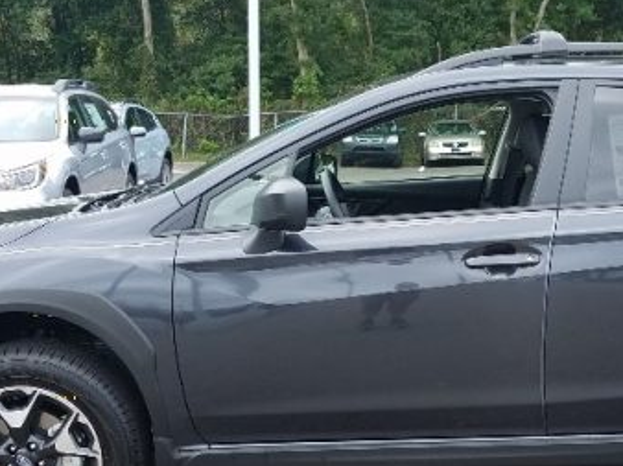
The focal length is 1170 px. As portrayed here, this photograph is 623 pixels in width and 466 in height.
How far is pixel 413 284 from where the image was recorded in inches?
156

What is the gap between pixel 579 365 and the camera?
12.9 ft

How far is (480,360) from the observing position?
3947 millimetres

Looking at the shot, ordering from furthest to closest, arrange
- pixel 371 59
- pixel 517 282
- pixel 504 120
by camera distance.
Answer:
pixel 371 59 > pixel 504 120 > pixel 517 282

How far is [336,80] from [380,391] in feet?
121

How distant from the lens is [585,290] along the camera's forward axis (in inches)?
155

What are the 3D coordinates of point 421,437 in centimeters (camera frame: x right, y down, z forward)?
(38, 71, 402)

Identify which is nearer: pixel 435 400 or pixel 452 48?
pixel 435 400

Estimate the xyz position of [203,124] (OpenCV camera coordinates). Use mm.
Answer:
(-3126, -3174, 35036)

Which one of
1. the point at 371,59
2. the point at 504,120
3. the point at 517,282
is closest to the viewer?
the point at 517,282

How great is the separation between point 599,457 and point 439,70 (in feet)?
5.02

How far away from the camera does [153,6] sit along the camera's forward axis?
4309 centimetres

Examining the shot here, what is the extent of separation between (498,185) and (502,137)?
0.86 feet

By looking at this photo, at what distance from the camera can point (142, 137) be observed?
15.9 metres

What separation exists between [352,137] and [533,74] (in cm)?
70

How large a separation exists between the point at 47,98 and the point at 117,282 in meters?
8.49

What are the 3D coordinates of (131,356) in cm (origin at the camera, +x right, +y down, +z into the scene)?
(-61, 42, 403)

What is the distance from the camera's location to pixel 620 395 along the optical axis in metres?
3.95

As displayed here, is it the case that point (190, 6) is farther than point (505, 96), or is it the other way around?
point (190, 6)

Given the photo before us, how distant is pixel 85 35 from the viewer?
43.2 metres

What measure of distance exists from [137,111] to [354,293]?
1323 cm

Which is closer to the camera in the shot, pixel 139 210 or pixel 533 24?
pixel 139 210

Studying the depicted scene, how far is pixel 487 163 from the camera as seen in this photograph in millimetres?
4892
